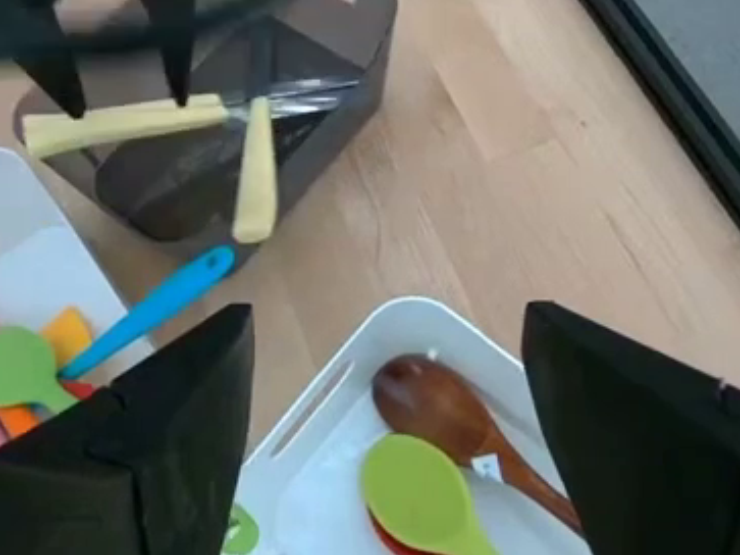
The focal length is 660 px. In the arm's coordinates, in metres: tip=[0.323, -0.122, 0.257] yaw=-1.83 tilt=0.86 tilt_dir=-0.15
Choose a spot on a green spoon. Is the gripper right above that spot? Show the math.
Green spoon: at (423, 496)
Going straight down, the gripper lands at: (404, 487)
Error right in the picture ~ 0.008 m
Error up in the picture ~ -0.004 m
Picture right, in the arm's axes = (cos(yaw), sin(yaw)) = (cos(-1.83), sin(-1.83)) = (-0.256, -0.967)
Picture up, in the arm's axes = (-sin(yaw), cos(yaw)) = (0.967, -0.256)
Move = error right * picture right + error up * picture up = 0.008 * (-0.256, -0.967) + (-0.004) * (0.967, -0.256) = (-0.006, -0.007) m
Target = tip + move = (0.323, -0.122) + (-0.006, -0.007) = (0.317, -0.129) m
Distance to move = sqrt((-0.006)**2 + (-0.007)**2) = 0.009 m
Lined up (within 0.02 m)? 0.009 < 0.02, so yes
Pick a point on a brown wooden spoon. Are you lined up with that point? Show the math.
Brown wooden spoon: at (453, 417)
Going straight down, the gripper lands at: (404, 487)
Error right in the picture ~ 0.025 m
Error up in the picture ~ 0.031 m
Picture right, in the arm's axes = (cos(yaw), sin(yaw)) = (cos(-1.83), sin(-1.83)) = (-0.256, -0.967)
Picture up, in the arm's axes = (-sin(yaw), cos(yaw)) = (0.967, -0.256)
Move = error right * picture right + error up * picture up = 0.025 * (-0.256, -0.967) + 0.031 * (0.967, -0.256) = (0.024, -0.032) m
Target = tip + move = (0.323, -0.122) + (0.024, -0.032) = (0.347, -0.154) m
Distance to move = sqrt(0.024**2 + (-0.032)**2) = 0.040 m
Lined up (within 0.02 m)? 0.040 >= 0.02, so no
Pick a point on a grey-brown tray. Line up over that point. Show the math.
Grey-brown tray: at (351, 11)
Going straight down, the gripper lands at: (404, 487)
Error right in the picture ~ -0.017 m
Error up in the picture ~ 0.270 m
Picture right, in the arm's axes = (cos(yaw), sin(yaw)) = (cos(-1.83), sin(-1.83)) = (-0.256, -0.967)
Picture up, in the arm's axes = (-sin(yaw), cos(yaw)) = (0.967, -0.256)
Move = error right * picture right + error up * picture up = -0.017 * (-0.256, -0.967) + 0.270 * (0.967, -0.256) = (0.265, -0.053) m
Target = tip + move = (0.323, -0.122) + (0.265, -0.053) = (0.588, -0.175) m
Distance to move = sqrt(0.265**2 + (-0.053)**2) = 0.270 m
Already lined up (within 0.02 m)? 0.270 >= 0.02, so no
